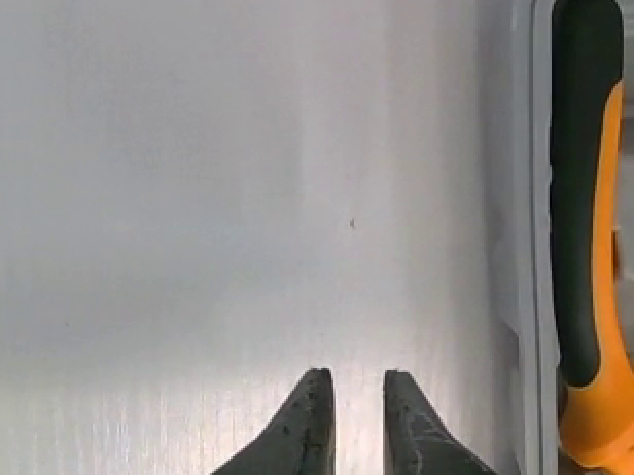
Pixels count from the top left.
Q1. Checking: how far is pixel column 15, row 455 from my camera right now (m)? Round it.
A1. around 0.18 meters

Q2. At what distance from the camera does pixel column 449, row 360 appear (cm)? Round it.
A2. around 19 centimeters

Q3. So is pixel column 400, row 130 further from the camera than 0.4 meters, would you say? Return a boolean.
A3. false

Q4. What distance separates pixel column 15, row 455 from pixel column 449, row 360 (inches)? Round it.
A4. around 4 inches

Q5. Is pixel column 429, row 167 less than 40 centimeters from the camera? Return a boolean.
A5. true

